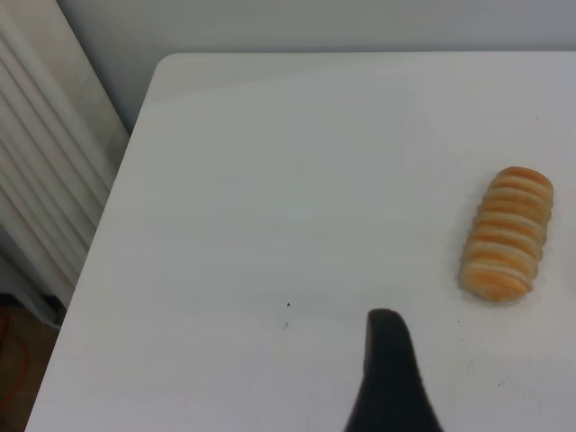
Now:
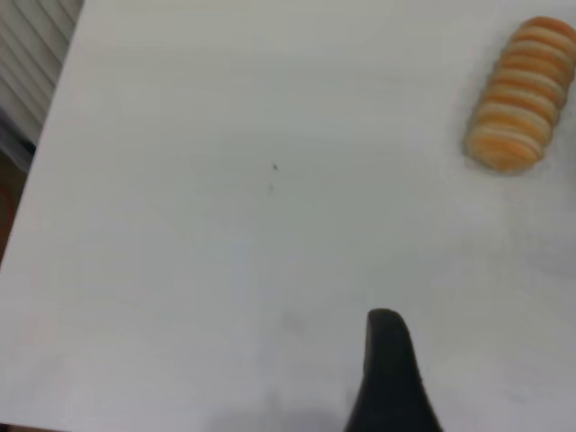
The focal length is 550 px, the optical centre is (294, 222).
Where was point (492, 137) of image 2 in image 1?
[483, 271]
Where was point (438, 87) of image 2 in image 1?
[431, 230]
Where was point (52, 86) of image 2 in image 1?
[83, 245]
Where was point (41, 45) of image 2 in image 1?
[77, 209]
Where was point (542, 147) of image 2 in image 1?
[530, 279]
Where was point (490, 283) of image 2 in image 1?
[499, 411]
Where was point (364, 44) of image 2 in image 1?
[361, 196]
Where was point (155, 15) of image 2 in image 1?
[180, 181]
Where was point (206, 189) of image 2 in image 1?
[224, 329]
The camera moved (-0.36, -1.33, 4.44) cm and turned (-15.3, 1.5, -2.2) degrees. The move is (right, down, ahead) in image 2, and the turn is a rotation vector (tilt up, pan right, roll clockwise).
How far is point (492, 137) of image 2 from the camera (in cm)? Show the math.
Match in image 1: (483, 271)
Lens distortion: small
With the camera's turn undone = (483, 271) rotated by (15.3, -1.5, 2.2) degrees = (470, 130)
Parallax in x = 470 − 492 = -22 px
Pixels from centre = 470 − 294 = 176 px
Depth = (focal length × move right − pixels from centre × move ahead) / parallax = (550 × (-0.36) − 176 × 4.44) / (-22) = (-198 − 781.44) / (-22) = -979.44 / (-22) = 44.5 cm
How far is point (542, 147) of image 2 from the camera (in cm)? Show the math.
Match in image 1: (530, 279)
Lens distortion: small
With the camera's turn undone = (530, 279) rotated by (15.3, -1.5, 2.2) degrees = (515, 140)
Parallax in x = 515 − 542 = -27 px
Pixels from centre = 515 − 294 = 221 px
Depth = (focal length × move right − pixels from centre × move ahead) / parallax = (550 × (-0.36) − 221 × 4.44) / (-27) = (-198 − 981.24) / (-27) = -1179.24 / (-27) = 43.7 cm
